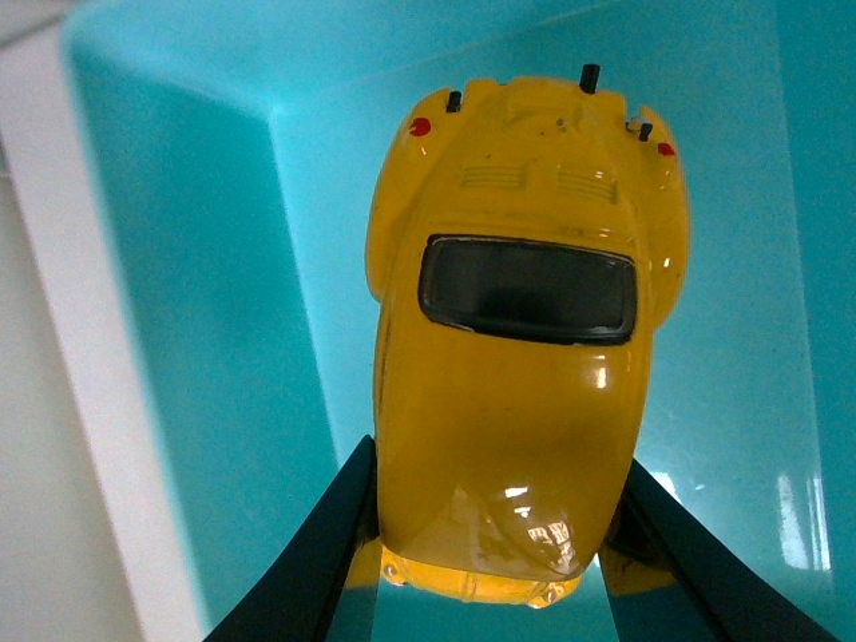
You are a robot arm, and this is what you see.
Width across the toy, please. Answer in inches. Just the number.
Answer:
1.3
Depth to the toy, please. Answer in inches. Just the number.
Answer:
2.4
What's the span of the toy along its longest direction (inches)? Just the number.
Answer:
3.0
